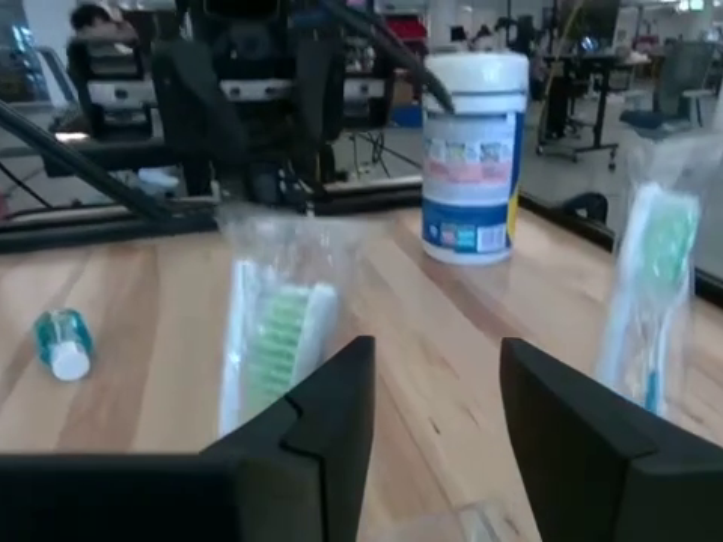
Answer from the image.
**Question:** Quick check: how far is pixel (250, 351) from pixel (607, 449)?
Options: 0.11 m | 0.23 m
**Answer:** 0.11 m

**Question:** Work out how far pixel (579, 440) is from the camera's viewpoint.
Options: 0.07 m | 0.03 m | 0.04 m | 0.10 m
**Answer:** 0.07 m

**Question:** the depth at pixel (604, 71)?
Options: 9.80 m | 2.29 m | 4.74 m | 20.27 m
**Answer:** 4.74 m

